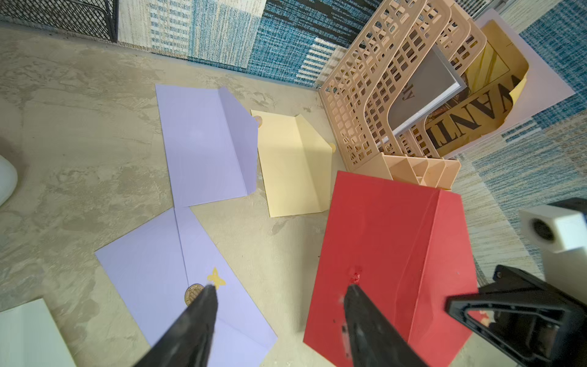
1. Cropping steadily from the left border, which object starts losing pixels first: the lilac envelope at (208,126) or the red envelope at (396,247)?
the lilac envelope
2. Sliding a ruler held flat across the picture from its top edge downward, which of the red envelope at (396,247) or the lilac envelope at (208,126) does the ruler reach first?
the lilac envelope
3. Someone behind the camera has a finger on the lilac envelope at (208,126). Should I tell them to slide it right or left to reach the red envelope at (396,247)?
right
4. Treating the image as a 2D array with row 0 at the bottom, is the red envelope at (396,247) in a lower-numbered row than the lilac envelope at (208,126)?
yes
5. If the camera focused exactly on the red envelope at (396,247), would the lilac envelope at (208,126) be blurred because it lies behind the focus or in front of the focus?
behind the focus
